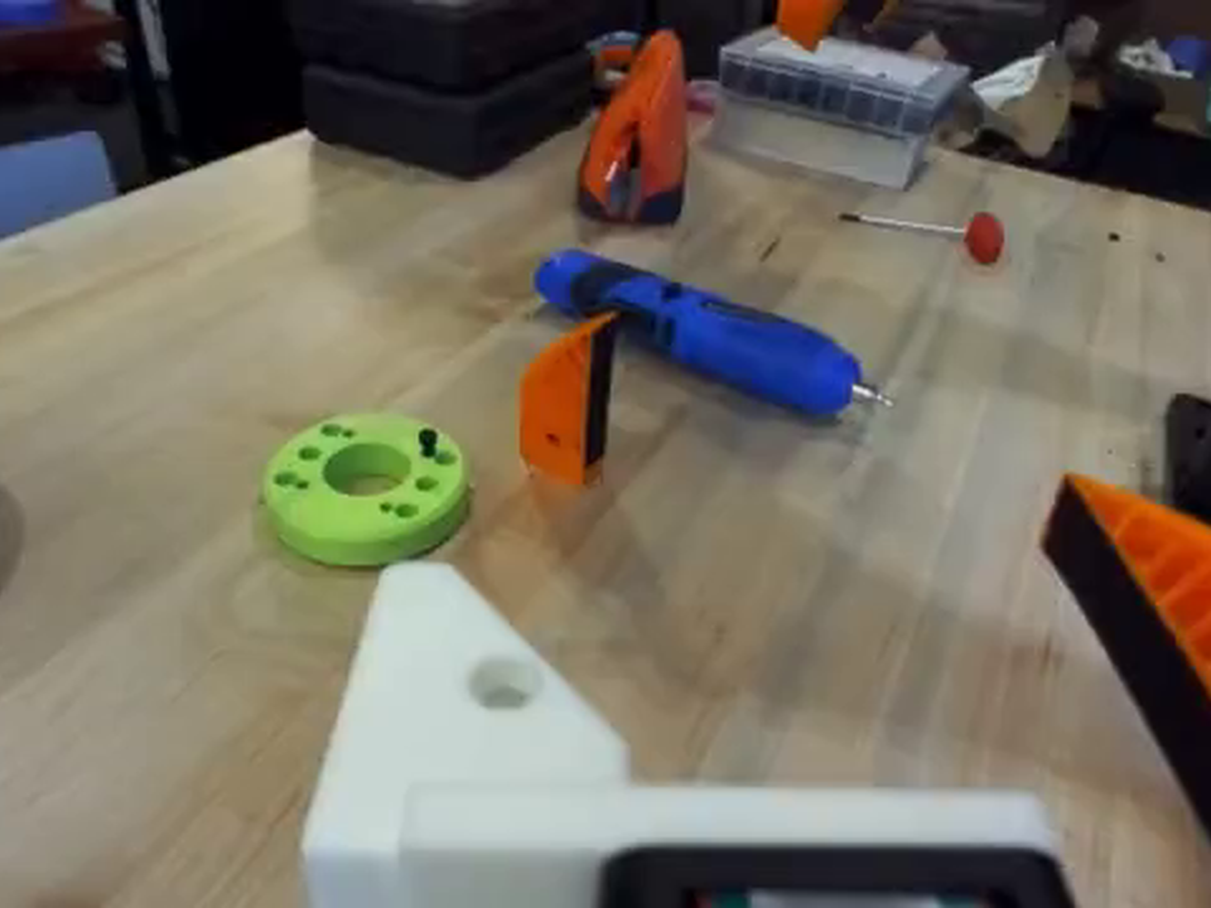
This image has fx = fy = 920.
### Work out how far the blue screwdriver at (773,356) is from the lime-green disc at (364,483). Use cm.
22.1

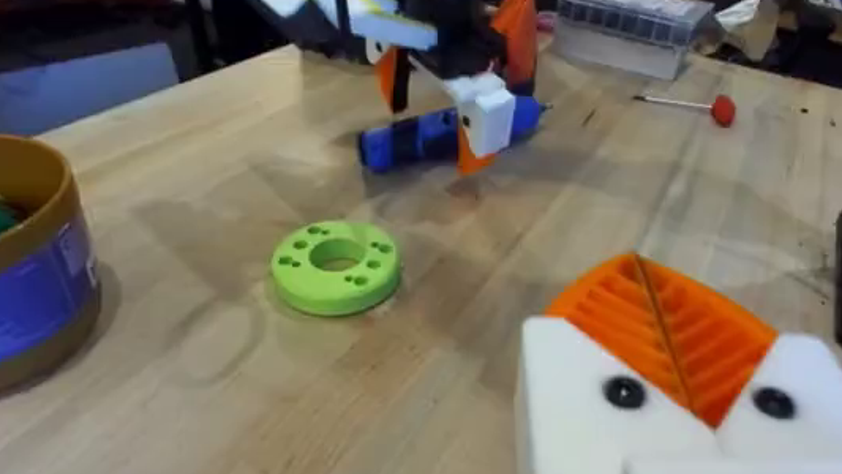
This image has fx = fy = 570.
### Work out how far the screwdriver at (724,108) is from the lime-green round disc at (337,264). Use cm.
51.9

